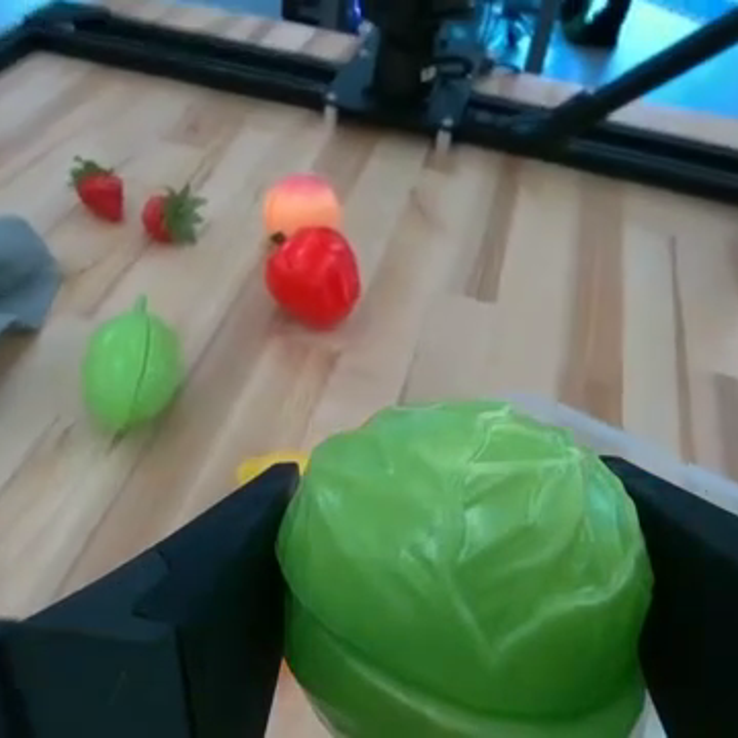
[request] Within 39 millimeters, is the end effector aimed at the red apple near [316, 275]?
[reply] nope
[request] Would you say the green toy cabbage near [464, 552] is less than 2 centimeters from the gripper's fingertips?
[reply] nope
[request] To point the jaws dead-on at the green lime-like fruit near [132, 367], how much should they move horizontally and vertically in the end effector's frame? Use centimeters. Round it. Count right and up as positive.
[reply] [-14, -5]
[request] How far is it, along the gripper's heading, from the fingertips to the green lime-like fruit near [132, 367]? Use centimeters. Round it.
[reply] 22
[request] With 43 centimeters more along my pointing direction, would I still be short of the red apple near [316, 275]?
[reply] nope
